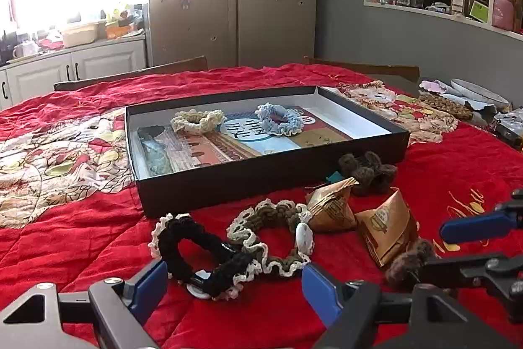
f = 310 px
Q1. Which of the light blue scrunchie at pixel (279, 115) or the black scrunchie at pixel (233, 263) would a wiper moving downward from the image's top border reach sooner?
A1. The light blue scrunchie.

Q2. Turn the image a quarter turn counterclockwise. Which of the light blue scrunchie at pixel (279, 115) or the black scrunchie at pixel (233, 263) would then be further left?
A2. The light blue scrunchie.

